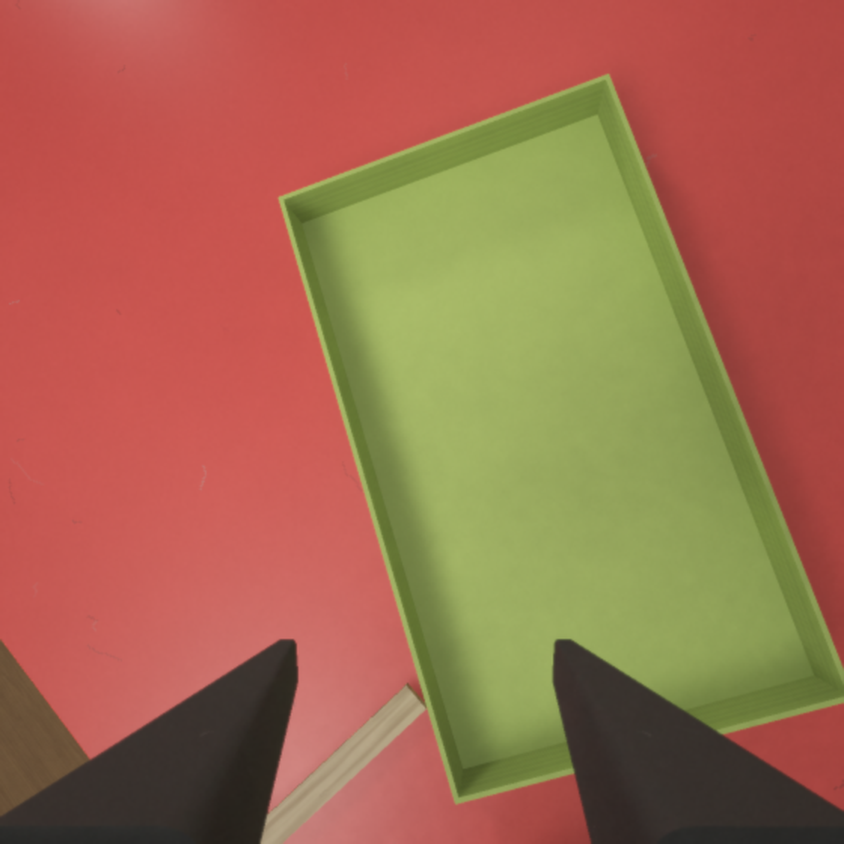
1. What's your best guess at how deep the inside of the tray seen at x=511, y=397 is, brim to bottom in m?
0.021
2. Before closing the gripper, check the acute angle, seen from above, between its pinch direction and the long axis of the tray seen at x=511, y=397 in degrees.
73
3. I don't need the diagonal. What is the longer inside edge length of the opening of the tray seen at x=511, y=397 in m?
0.217
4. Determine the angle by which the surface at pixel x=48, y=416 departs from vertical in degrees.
90
